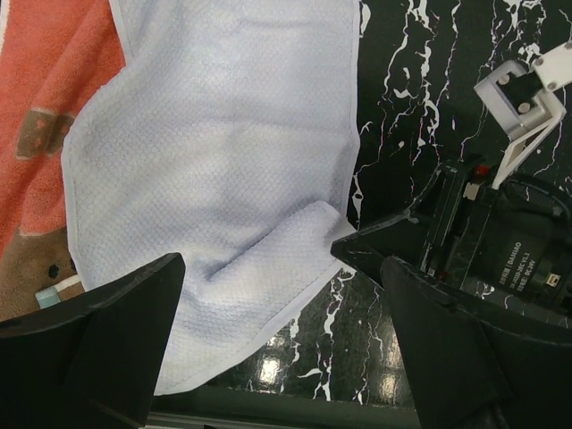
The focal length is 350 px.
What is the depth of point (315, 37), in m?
0.312
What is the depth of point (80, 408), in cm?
7.6
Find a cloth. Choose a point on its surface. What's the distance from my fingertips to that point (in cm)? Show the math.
Where the fingertips would meet: pixel (282, 263), depth ≈ 14.9 cm
Cloth: pixel (213, 154), depth ≈ 30.0 cm
Ahead = object depth − fingertip depth = 30.0 − 14.9 = 15.1 cm
Right of the fingertips ≈ -6.2 cm
Down from the fingertips ≈ -7.4 cm
Total distance = √(ahead² + right² + down²) = √(15.1² + (-6.2)² + (-7.4)²) = 17.9 cm
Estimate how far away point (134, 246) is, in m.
0.281
